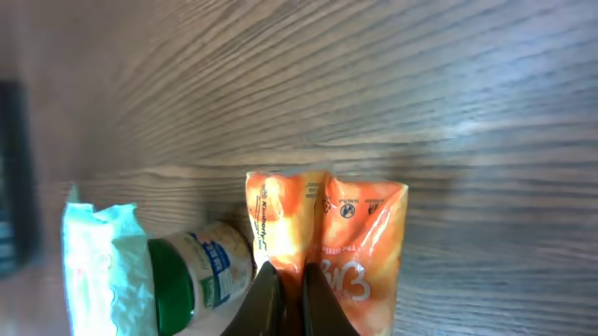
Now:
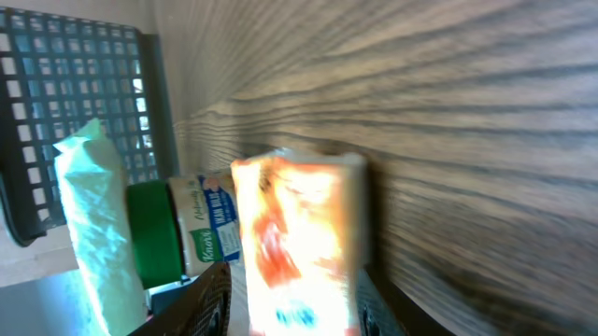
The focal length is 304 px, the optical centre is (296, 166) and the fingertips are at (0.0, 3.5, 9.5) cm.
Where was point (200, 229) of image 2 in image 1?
[207, 277]
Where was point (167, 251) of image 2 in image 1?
[183, 301]
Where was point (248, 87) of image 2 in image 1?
[220, 156]
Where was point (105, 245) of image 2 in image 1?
[134, 303]
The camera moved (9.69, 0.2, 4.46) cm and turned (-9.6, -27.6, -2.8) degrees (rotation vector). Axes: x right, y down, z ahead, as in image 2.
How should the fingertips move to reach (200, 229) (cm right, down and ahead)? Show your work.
Same point in image 1: (207, 277)
Lens distortion: small
With the camera's turn undone = (207, 277) rotated by (9.6, 27.6, 2.8) degrees = (354, 219)
Parallax in x = 354 - 200 = 154 px
Pixels from centre = 354 - 296 = 58 px
Depth = (focal length × move right - pixels from centre × move ahead) / parallax = (304 × 9.69 - 58 × 4.46) / 154 = (2945.76 - 258.68) / 154 = 2687.08 / 154 = 17.4 cm
Right of the camera = (x - centre x) × depth / focal length = (200 - 296) × 17.4 / 304 = -5.5 cm
Down from the camera = (y - centre y) × depth / focal length = (229 - 166) × 17.4 / 304 = 3.6 cm
Offset = (right, down, depth) - fingertips = (-5.5, 3.6, 17.4) - (0.0, 3.5, 9.5) = (-5.5, 0.1, 7.9) cm
Between the fingers? no
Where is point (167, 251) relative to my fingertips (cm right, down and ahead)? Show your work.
Same point in image 1: (183, 301)
Lens distortion: small
With the camera's turn undone = (183, 301) rotated by (9.6, 27.6, 2.8) degrees = (332, 236)
Parallax in x = 332 - 167 = 165 px
Pixels from centre = 332 - 296 = 36 px
Depth = (focal length × move right - pixels from centre × move ahead) / parallax = (304 × 9.69 - 36 × 4.46) / 165 = (2945.76 - 160.56) / 165 = 2785.2 / 165 = 16.9 cm
Right of the camera = (x - centre x) × depth / focal length = (167 - 296) × 16.9 / 304 = -7.2 cm
Down from the camera = (y - centre y) × depth / focal length = (251 - 166) × 16.9 / 304 = 4.7 cm
Offset = (right, down, depth) - fingertips = (-7.2, 4.7, 16.9) - (0.0, 3.5, 9.5) = (-7.2, 1.2, 7.4) cm
Between the fingers? no
